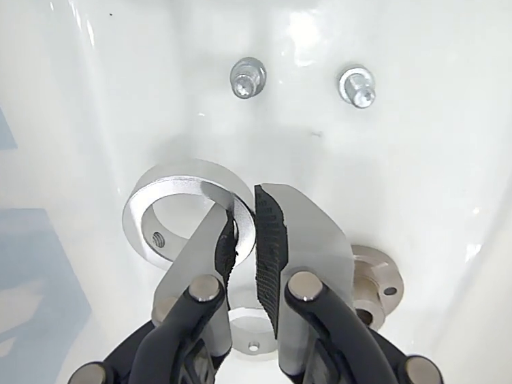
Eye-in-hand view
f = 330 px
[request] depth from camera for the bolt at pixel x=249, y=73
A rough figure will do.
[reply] Maybe 0.12 m.
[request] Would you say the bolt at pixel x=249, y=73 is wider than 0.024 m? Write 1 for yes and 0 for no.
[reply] 0
